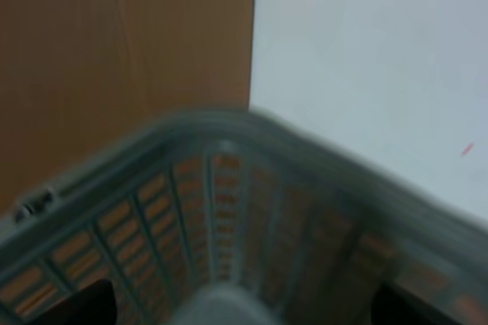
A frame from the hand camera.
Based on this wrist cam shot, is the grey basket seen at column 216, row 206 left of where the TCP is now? Yes.
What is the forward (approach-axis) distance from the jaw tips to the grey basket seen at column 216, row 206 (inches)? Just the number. 8.9
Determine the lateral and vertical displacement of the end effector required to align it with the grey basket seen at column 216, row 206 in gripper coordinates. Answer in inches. 1.2 to the left / 4.0 down
